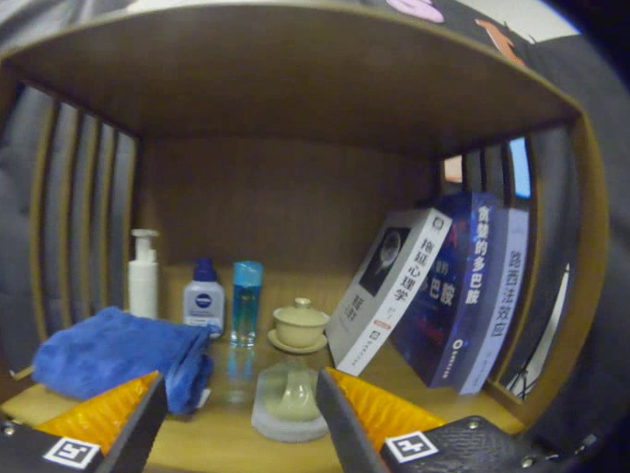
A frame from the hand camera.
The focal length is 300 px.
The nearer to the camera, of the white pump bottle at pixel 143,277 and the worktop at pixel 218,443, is the worktop.
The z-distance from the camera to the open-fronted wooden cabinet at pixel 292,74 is 267 millimetres.
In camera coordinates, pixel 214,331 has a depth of 404 millimetres.
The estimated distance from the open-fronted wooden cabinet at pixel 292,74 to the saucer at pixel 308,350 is 387 millimetres.
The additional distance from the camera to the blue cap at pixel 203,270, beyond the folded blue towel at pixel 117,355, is 198 millimetres.
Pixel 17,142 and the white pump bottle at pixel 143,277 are 489 millimetres apart.
